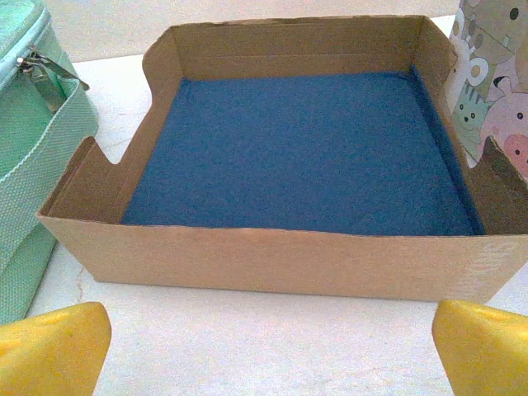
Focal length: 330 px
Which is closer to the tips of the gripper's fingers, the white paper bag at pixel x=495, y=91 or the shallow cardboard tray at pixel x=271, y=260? the shallow cardboard tray
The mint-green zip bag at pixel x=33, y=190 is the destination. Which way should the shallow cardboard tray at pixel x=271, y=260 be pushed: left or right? left
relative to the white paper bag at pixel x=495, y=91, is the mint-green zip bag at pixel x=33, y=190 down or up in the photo down
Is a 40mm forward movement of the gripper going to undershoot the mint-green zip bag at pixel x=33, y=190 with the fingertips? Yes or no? yes
